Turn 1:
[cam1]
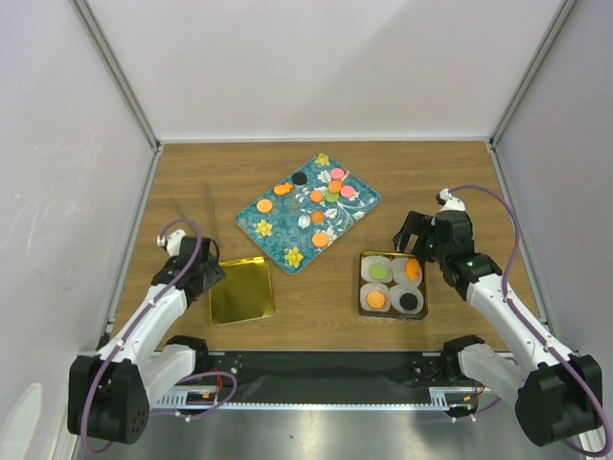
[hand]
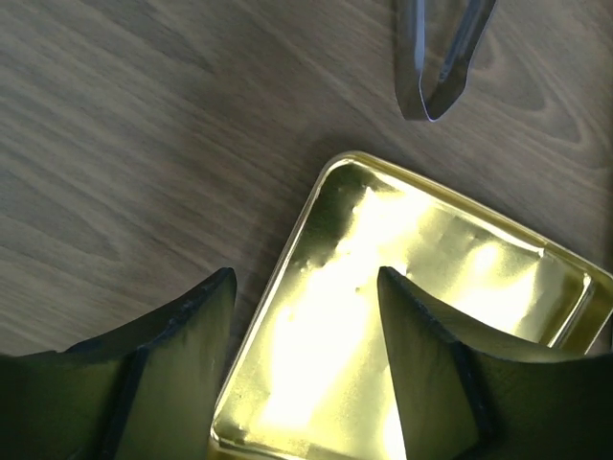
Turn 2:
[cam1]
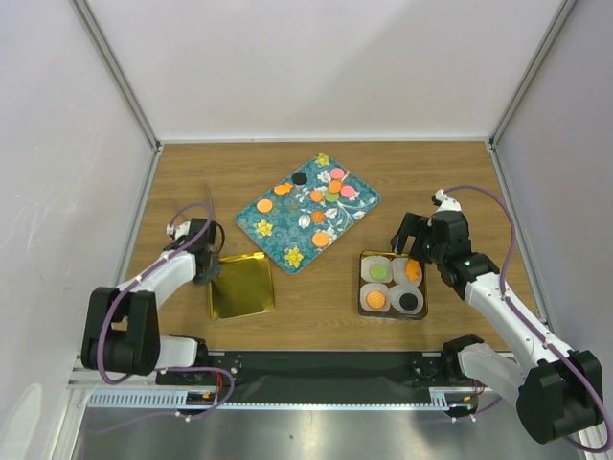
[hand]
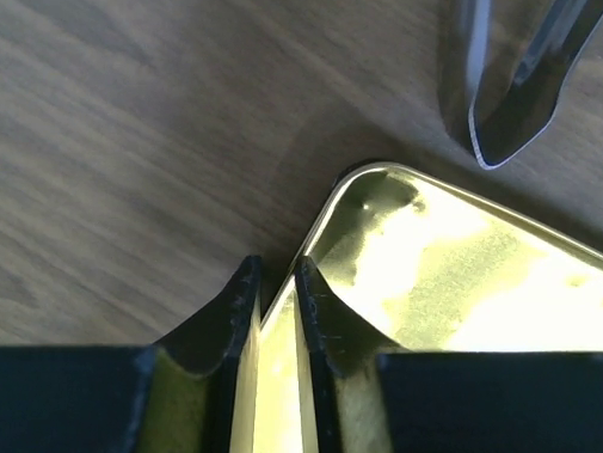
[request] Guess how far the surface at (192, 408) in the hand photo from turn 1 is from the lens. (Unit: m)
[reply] It's roughly 0.099 meters from the lens.
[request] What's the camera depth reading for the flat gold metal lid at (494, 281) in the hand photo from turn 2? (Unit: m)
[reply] It's about 0.153 meters away.
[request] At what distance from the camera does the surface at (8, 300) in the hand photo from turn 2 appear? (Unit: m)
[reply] Approximately 0.157 meters.
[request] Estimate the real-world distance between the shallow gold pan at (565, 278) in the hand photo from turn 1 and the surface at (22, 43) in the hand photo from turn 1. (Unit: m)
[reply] I'd say 0.276 meters.
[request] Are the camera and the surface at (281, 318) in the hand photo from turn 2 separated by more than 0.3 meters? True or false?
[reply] false
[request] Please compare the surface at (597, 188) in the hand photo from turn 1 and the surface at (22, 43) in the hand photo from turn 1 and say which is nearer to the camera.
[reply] The surface at (22, 43) in the hand photo from turn 1 is closer.
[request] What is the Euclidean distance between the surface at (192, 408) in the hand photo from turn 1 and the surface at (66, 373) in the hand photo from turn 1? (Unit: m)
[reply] 0.059 meters or so.
